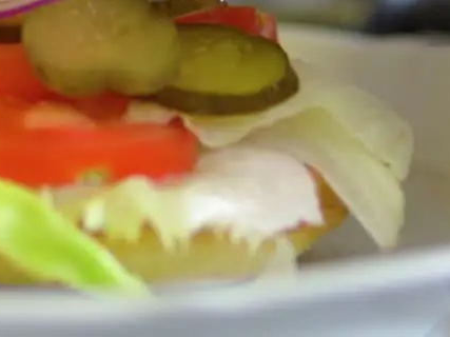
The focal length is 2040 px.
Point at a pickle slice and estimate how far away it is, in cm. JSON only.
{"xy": [102, 44], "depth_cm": 48.3}
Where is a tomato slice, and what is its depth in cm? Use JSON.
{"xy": [56, 141], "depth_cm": 47.3}
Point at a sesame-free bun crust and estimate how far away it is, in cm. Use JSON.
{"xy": [128, 252], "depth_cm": 46.4}
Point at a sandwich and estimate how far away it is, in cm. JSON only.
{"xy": [95, 136], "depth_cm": 47.4}
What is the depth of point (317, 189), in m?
0.493
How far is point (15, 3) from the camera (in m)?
0.509
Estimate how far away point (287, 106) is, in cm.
49.5
